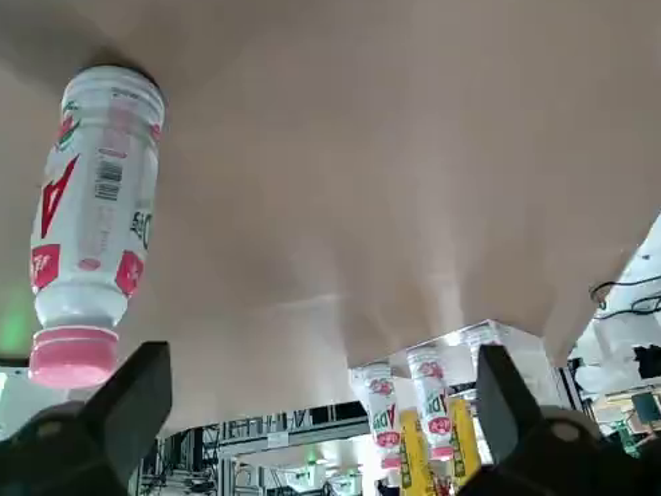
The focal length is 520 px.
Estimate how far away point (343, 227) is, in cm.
58.6
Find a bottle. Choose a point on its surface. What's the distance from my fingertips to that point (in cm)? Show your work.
Where the fingertips would meet: pixel (327, 350), depth ≈ 15.6 cm
Bottle: pixel (97, 213), depth ≈ 29.3 cm
Ahead = object depth − fingertip depth = 29.3 − 15.6 = 13.7 cm
Right of the fingertips ≈ -13.8 cm
Down from the fingertips ≈ -3.2 cm
Total distance = √(ahead² + right² + down²) = √(13.7² + (-13.8)² + (-3.2)²) = 19.7 cm
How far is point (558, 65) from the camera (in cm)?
41.1
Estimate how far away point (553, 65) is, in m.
0.410
